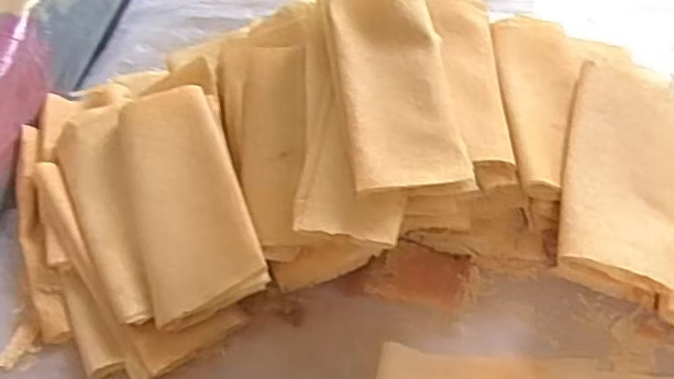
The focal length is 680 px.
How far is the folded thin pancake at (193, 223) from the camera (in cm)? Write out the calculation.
Edge pixels: (159, 92), (215, 311)
Real size ≈ 23.4 cm
Size in the image = √((215 - 159)² + (311 - 92)²) = 226 px
Depth = focal length · real size / size in the image = 680 · 23.4 / 226 = 70.4 cm
